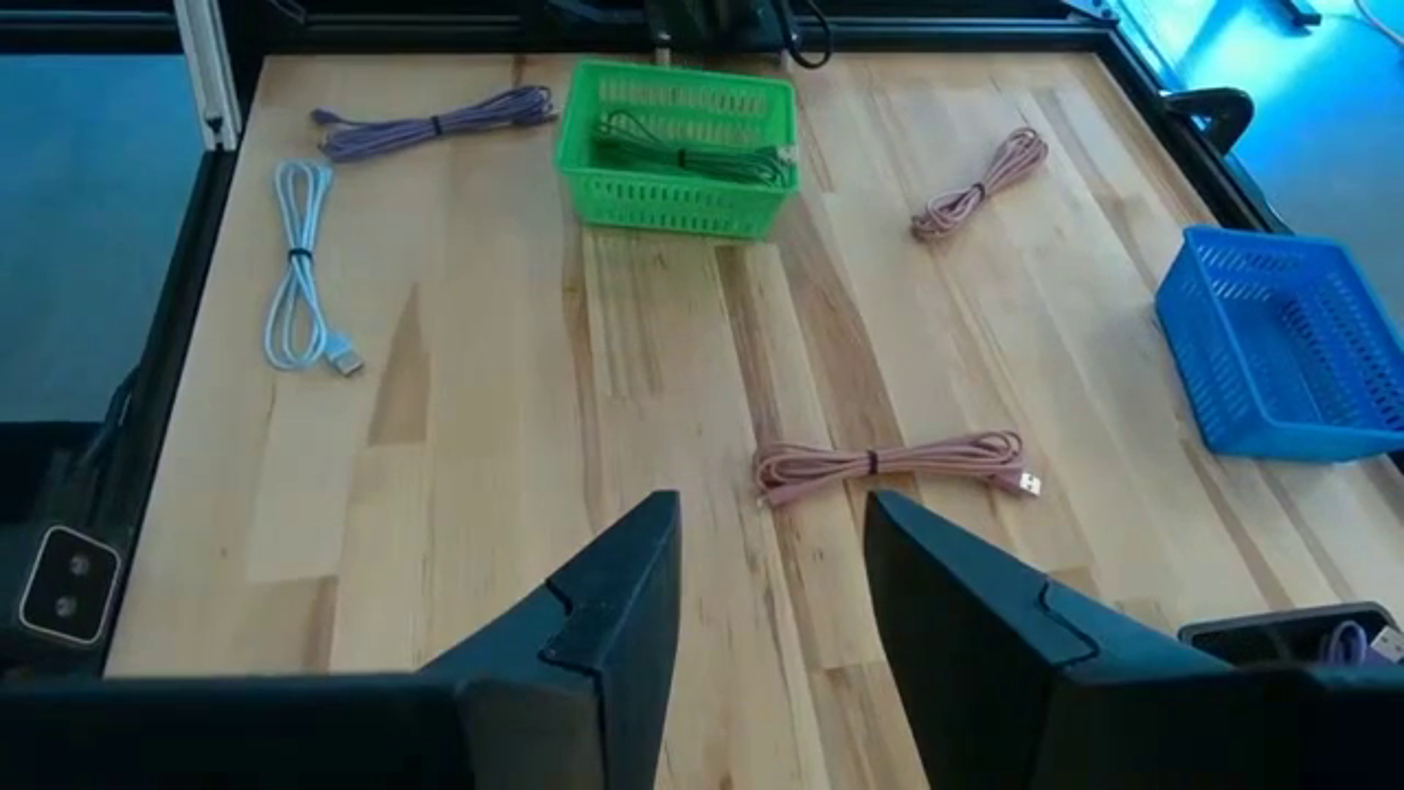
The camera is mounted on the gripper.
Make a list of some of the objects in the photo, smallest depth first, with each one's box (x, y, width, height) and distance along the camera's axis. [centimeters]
1. purple cable: [1318, 621, 53, 44]; 33.4 cm
2. black tray: [1178, 601, 217, 64]; 33.6 cm
3. pink usb cable: [755, 430, 287, 77]; 39.6 cm
4. light blue usb cable: [263, 160, 101, 215]; 47.4 cm
5. blue plastic basket: [1156, 226, 248, 235]; 48.9 cm
6. purple cable: [312, 86, 243, 76]; 49.0 cm
7. dark green cable: [592, 110, 200, 77]; 50.2 cm
8. green plastic basket: [557, 59, 242, 178]; 51.2 cm

